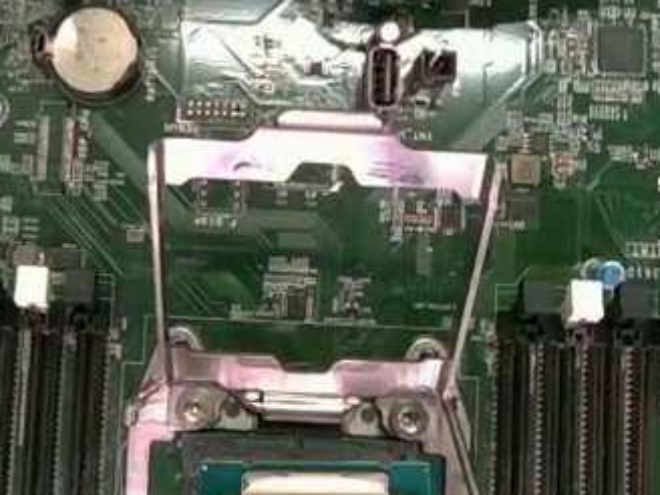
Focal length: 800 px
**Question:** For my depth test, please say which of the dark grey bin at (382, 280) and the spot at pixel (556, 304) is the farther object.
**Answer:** not in view

**Question:** The spot at pixel (188, 349) is how far from the camera, in meters? No need to be exact. Just the number.
**Answer:** 0.18

